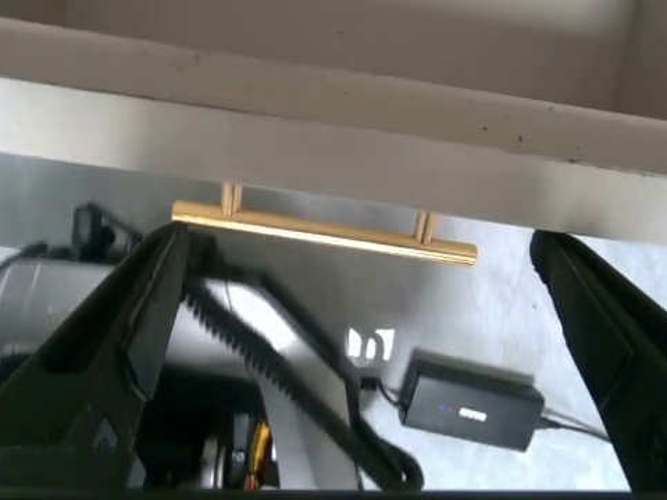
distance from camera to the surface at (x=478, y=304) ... 28.0 inches
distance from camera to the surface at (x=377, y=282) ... 27.6 inches
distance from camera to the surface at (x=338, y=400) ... 18.4 inches
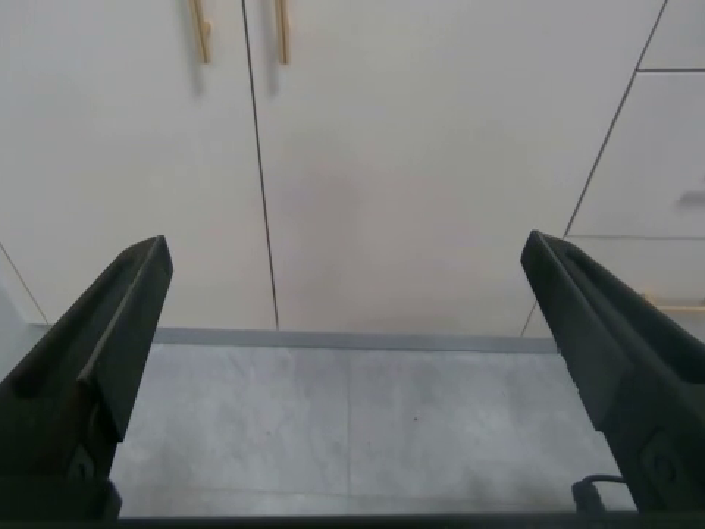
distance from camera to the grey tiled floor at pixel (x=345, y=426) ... 31.6 inches
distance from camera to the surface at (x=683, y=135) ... 22.9 inches
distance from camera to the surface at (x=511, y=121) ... 22.0 inches
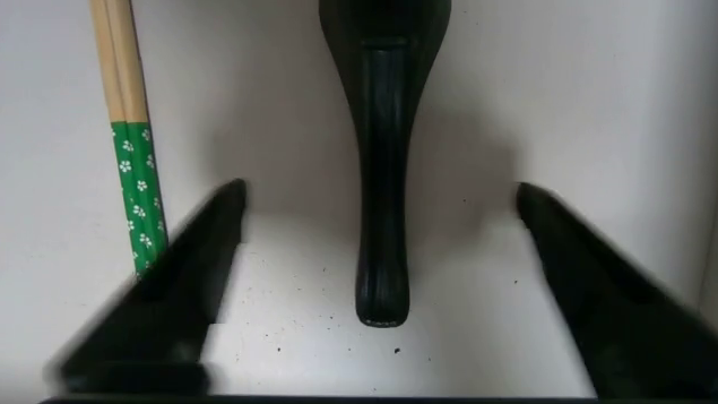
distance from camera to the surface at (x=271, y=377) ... 6.9 inches
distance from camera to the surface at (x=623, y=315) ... 3.1 inches
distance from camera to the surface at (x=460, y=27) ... 5.5 inches
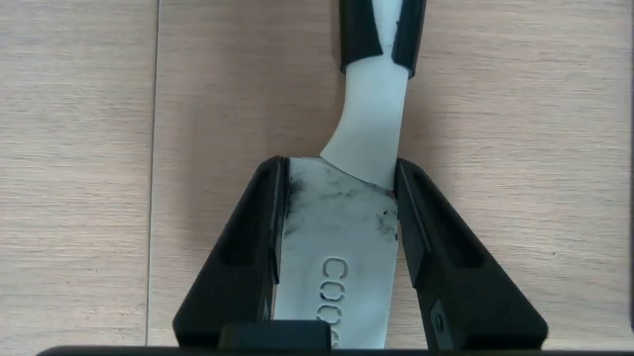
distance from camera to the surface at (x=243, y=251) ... 3.4 inches
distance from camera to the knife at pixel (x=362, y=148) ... 4.7 inches
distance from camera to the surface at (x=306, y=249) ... 4.6 inches
